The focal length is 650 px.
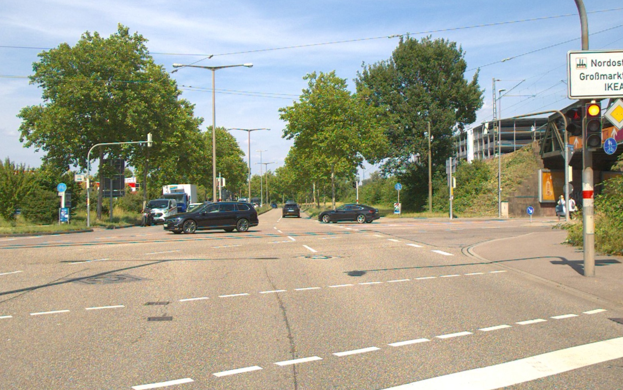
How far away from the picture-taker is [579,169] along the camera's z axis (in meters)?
62.8

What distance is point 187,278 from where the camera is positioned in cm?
1223

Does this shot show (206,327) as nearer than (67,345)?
No

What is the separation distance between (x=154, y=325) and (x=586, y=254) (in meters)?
12.4

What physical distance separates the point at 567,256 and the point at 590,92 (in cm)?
532

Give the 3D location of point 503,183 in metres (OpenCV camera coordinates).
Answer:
(17.21, -0.94, 58.64)

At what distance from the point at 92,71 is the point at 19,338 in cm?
4112

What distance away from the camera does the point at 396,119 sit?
59450mm

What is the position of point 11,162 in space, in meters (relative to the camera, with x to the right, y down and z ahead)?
(-23.76, -2.43, 51.49)

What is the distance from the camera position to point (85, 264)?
15.1 meters

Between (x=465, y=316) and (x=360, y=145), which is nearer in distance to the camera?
(x=465, y=316)

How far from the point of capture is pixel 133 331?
7.44m

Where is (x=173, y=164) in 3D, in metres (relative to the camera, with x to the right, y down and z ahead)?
(-15.79, -3.38, 74.49)

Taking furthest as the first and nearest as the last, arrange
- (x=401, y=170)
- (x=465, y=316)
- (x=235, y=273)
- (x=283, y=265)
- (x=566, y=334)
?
1. (x=401, y=170)
2. (x=283, y=265)
3. (x=235, y=273)
4. (x=465, y=316)
5. (x=566, y=334)

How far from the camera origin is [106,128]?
46443 mm

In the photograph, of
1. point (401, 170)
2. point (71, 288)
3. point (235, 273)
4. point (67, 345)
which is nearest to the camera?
point (67, 345)

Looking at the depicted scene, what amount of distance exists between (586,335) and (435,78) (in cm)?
5815

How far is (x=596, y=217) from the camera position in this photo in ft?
61.3

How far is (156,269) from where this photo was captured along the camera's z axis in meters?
13.9

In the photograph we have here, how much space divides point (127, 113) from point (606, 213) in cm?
3525

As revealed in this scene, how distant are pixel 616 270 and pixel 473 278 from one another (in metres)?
3.26

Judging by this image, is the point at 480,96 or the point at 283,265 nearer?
the point at 283,265

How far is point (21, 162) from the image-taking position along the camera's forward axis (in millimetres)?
51921
